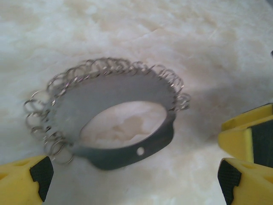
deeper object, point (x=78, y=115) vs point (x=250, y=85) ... Point (x=250, y=85)
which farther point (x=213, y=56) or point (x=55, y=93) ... Point (x=213, y=56)
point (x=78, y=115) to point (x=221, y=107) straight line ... 21.2cm
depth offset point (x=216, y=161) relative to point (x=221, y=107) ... -4.7cm
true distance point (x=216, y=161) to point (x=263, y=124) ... 10.0cm
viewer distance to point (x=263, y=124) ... 13.2cm
